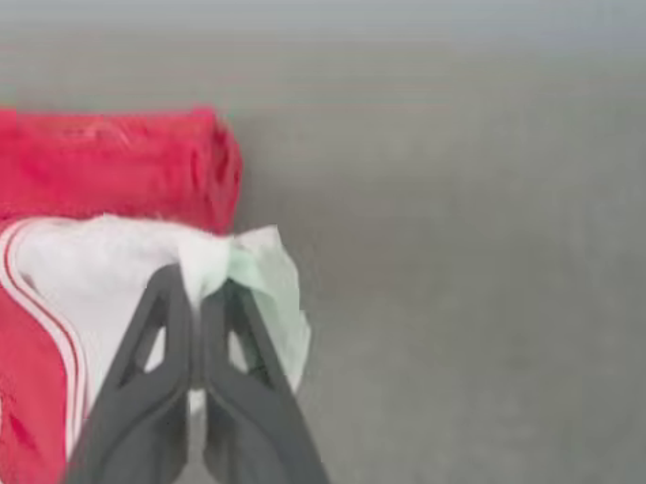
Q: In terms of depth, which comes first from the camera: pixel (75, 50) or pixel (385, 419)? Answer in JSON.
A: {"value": "pixel (385, 419)"}
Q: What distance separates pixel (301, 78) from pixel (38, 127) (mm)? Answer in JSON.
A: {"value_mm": 161}
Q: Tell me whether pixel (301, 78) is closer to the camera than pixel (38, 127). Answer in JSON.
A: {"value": false}
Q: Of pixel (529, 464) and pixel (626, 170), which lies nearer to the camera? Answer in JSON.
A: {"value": "pixel (529, 464)"}
